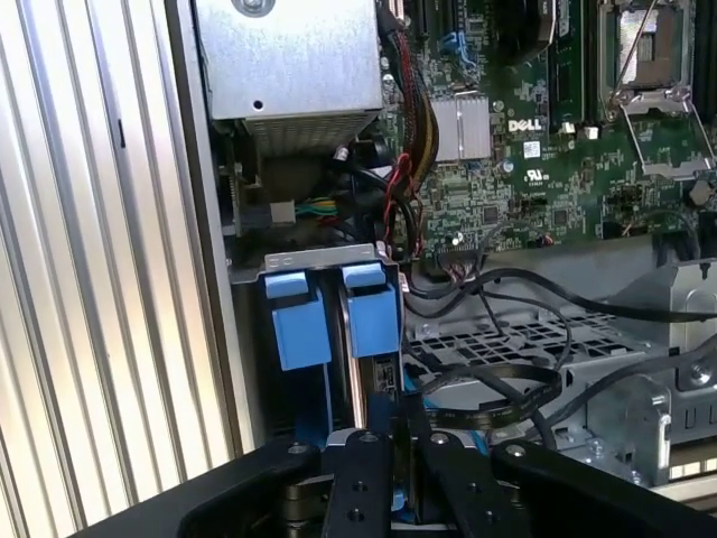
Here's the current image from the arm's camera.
Guess how far pixel column 582, row 426 is from the lens. [millimeters]
Answer: 283 millimeters
Could you estimate how far pixel column 249, row 491 is from the camera (millimeters)?
Answer: 89 millimeters
Camera distance of pixel column 161, row 456 (millimeters)?
Answer: 323 millimeters
How far does the camera sit from pixel column 553, row 351 (millimeters)?
Answer: 295 millimeters
Please identify which of pixel column 482, row 488 and pixel column 102, row 270 is nearest the camera.
Answer: pixel column 482, row 488
How far is pixel column 669, row 385 from me, looking through this camera (millimeters)?
Answer: 290 millimeters
